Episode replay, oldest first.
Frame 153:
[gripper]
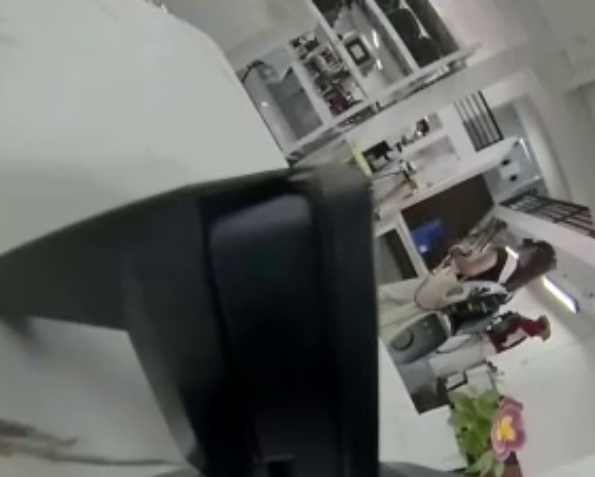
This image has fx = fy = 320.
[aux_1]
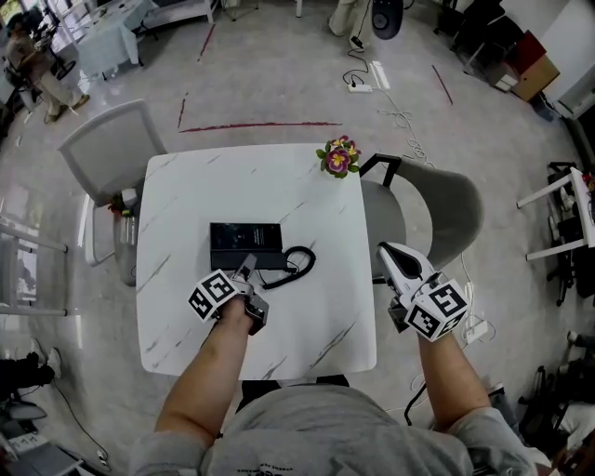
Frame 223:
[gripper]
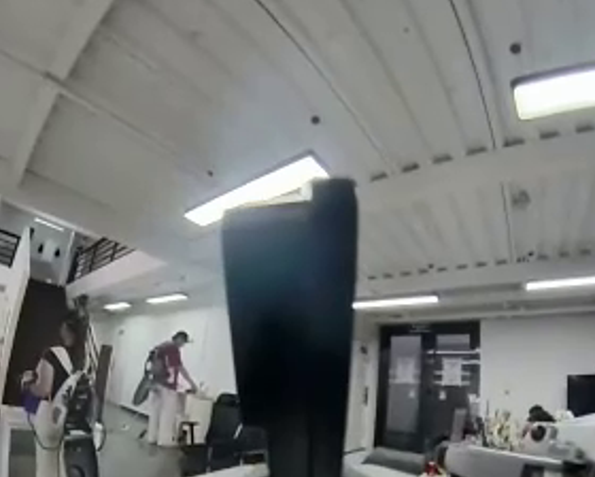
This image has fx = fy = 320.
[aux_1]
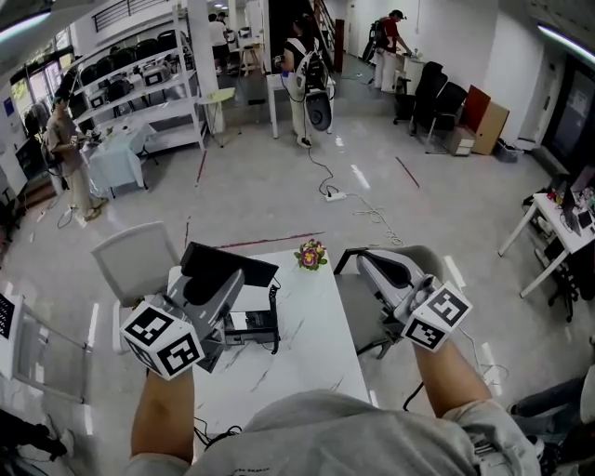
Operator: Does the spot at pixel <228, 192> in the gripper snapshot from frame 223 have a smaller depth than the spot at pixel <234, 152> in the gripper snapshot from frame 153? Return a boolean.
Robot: False
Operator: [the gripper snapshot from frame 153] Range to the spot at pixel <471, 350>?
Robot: 3.61 m
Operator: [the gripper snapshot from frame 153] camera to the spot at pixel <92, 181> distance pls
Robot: 0.16 m
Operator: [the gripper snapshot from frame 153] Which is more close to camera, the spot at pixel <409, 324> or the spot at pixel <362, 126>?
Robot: The spot at pixel <409, 324>
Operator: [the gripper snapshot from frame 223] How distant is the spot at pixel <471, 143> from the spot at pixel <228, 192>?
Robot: 1.61 m
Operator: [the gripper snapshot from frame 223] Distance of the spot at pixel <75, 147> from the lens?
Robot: 2.34 m
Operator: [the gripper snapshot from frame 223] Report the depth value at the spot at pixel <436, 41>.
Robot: 1.45 m
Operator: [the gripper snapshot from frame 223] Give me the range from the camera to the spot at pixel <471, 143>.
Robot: 2.00 m
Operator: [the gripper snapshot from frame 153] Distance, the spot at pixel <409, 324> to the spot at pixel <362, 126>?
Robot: 1.96 m
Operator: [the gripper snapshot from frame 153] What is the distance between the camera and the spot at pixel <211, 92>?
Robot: 0.35 m
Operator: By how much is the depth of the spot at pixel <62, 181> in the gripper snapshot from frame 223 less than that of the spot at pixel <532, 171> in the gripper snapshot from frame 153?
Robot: 5.70 m
